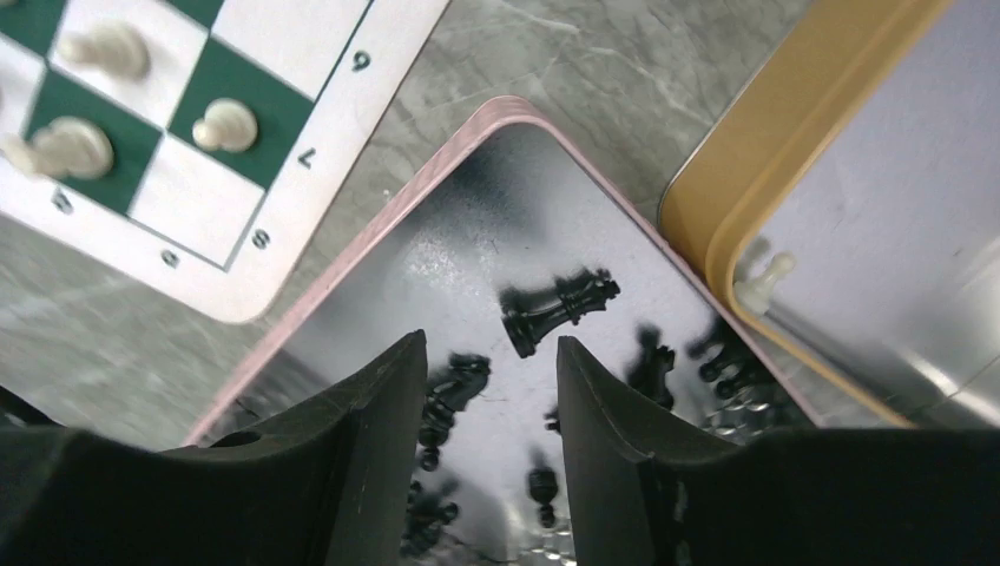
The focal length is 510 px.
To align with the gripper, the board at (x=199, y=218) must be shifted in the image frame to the right.
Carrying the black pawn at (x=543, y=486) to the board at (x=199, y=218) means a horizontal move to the left in the frame.
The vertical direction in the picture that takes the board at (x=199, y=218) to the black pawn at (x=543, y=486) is down.
